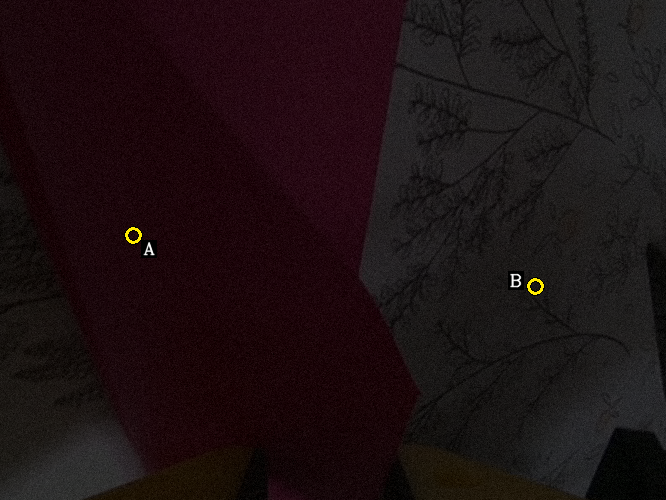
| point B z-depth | 17.2 cm |
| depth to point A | 8.4 cm |
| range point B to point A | 11.9 cm |
